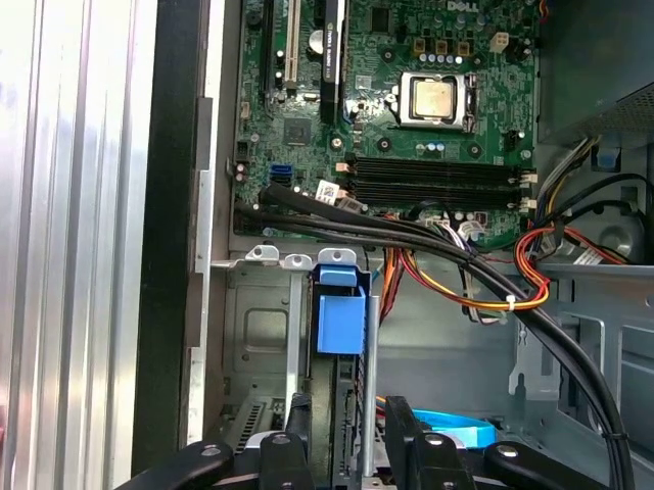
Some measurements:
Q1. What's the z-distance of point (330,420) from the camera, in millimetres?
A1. Approximately 188 mm.

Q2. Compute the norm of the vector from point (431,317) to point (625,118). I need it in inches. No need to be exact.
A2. 8 in

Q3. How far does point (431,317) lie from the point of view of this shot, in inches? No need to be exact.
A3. Approximately 14 in.

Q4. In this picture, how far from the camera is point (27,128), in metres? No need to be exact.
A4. Looks like 0.34 m.

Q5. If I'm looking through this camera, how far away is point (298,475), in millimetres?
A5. About 88 mm from the camera.

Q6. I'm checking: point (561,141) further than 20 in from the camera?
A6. No.

